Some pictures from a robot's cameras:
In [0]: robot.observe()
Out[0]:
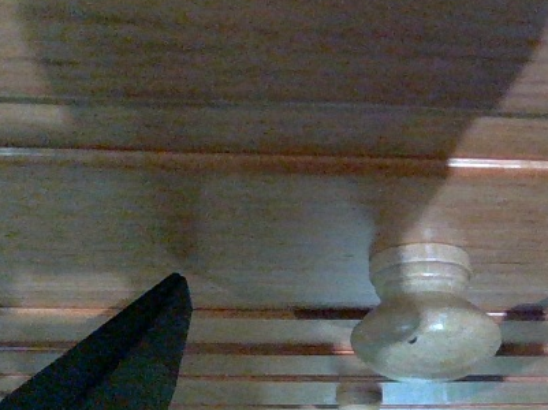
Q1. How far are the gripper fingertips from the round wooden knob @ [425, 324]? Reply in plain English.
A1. Straight-line range from the fingertips to the round wooden knob @ [425, 324]: 2.1 cm.

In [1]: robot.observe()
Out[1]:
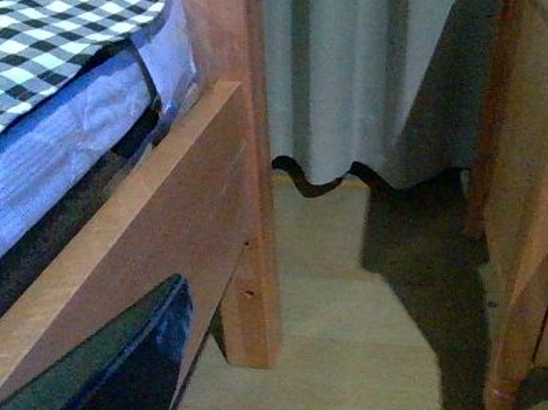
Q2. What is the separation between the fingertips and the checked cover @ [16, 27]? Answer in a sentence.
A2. The checked cover @ [16, 27] lies roughly 28.3 cm from the fingertips.

